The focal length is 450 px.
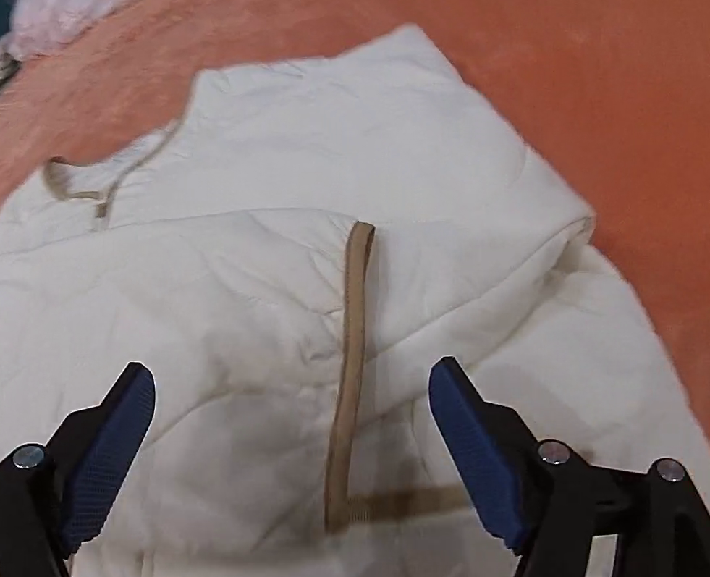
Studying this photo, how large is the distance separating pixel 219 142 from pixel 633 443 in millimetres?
278

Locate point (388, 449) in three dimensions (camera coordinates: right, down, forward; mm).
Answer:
(12, 54, 144)

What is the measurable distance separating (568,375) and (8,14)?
2093 mm

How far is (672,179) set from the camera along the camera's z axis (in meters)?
0.186

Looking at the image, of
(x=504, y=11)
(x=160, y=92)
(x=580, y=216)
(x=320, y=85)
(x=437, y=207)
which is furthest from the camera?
(x=160, y=92)

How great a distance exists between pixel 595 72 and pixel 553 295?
191 millimetres

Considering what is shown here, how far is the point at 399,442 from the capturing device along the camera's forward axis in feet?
0.473

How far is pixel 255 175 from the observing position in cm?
24.1

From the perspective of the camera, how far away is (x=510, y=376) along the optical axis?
0.146 m

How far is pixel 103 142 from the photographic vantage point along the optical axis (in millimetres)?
389

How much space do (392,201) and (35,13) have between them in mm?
1363

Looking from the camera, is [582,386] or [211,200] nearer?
[582,386]

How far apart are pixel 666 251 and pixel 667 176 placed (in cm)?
5.0

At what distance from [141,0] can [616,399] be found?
1187 mm

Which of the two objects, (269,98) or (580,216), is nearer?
(580,216)

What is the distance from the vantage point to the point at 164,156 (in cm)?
29.7

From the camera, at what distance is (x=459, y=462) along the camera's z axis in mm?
98

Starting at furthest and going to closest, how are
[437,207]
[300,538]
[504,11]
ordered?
[504,11] → [437,207] → [300,538]

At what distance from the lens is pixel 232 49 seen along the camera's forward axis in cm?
42.0

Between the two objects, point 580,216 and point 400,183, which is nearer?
point 580,216

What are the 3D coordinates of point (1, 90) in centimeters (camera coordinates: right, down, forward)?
(-131.0, -72.8, 116.2)

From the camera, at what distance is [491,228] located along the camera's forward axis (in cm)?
16.6

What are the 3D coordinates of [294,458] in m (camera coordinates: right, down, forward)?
(-0.019, 0.059, 0.146)
